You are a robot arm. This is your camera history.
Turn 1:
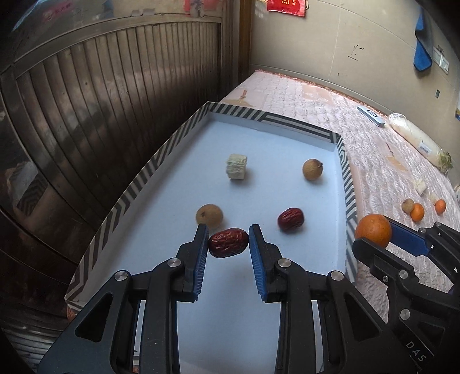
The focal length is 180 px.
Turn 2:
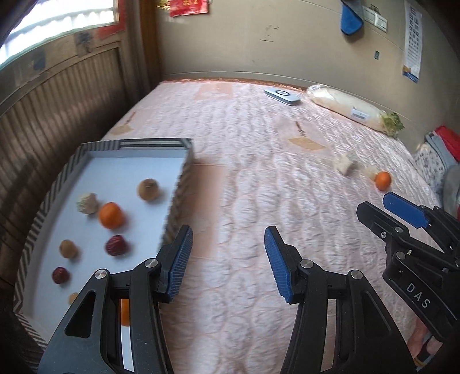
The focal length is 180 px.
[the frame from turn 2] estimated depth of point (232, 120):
334 mm
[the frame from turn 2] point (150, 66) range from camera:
556 mm
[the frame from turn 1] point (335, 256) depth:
147 mm
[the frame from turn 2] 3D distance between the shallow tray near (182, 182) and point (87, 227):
147 mm
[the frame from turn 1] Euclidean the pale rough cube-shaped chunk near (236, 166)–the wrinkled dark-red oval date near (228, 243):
99 mm
